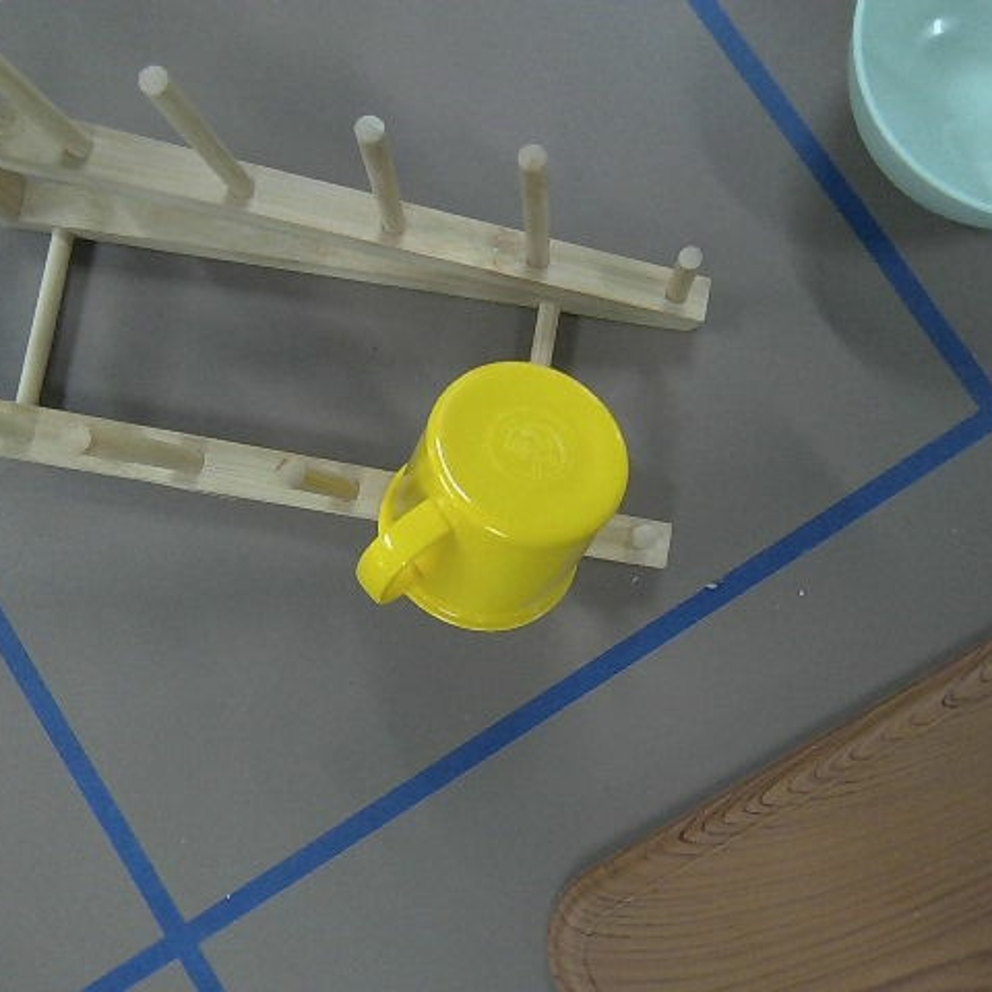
width of the yellow cup: 6 centimeters.
camera depth of the yellow cup: 29 centimeters.
length (the yellow cup): 10 centimeters.
